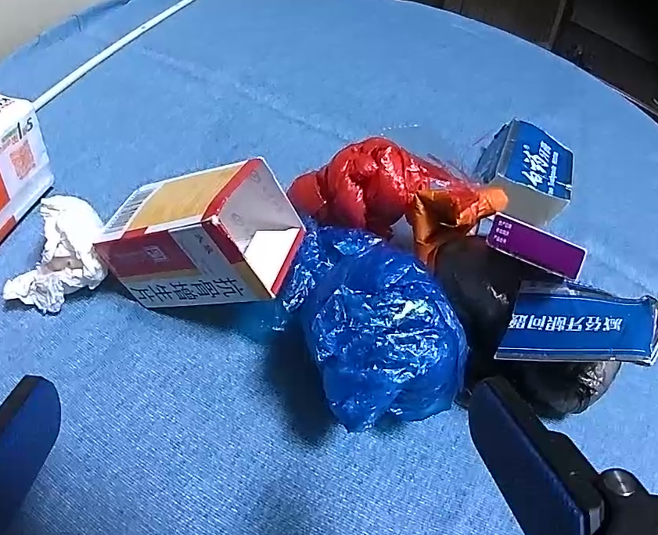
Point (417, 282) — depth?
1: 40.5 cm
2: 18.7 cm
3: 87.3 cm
2

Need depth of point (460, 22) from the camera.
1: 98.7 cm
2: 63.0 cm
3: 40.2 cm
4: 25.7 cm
2

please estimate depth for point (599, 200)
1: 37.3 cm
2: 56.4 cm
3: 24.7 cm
1

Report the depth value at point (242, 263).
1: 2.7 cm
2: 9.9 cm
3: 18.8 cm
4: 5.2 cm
3

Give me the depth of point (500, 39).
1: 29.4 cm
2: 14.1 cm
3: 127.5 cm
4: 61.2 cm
4

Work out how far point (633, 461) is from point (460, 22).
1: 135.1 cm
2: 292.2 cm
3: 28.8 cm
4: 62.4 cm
4

